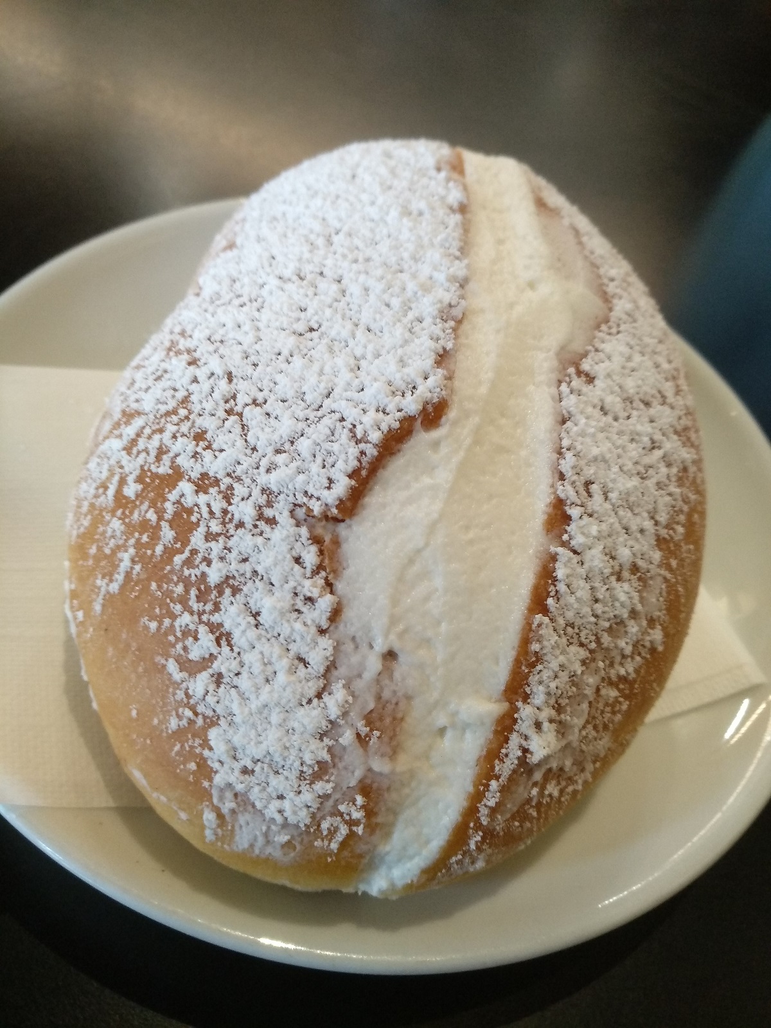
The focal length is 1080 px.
- length the whipped cream filling please
Give it in centimetres. A rough figure will do. Reply in plain English.
- I'd guess 11 cm.
- Give me the depth of the whipped cream filling. Give it in centimetres. A rough figure will do. Reply in plain English.
- Looks like 16 cm.
- Determine whether the whipped cream filling is narrower than 5 cm.
- Yes
- Tell me the width of the cream-filled bun in the real world. Give it in centimetres. A rough figure will do. Reply in plain English.
- About 9 cm, judging by the image.
- What's the range from the camera to the cream-filled bun (centimetres)? A rough figure will do. Reply in plain English.
- Looks like 16 cm.
